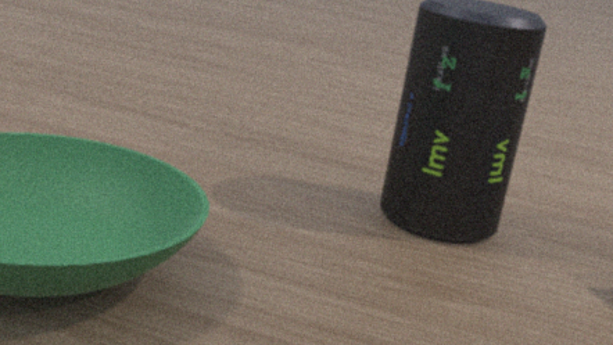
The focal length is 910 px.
Question: How far do you reckon the bowl at [27, 211] is from the can at [461, 118]?
Answer: Just about 21.8 cm.

Question: How far is the spot at pixel [495, 280] away from the spot at pixel [3, 25]?
Answer: Close to 54.6 cm.

Question: What's the depth of the can at [461, 118] in this frame?
Answer: About 46.0 cm.

Question: Is the camera closer to the spot at pixel [3, 25] than to the spot at pixel [495, 280]?
Answer: Nope.

Question: Is the gap between the camera and the spot at pixel [13, 222] smaller than 32 cm?
Answer: Nope.

Question: What's the straight distance from the spot at pixel [423, 56] over to the spot at pixel [509, 140]?
Answer: Close to 6.2 cm.

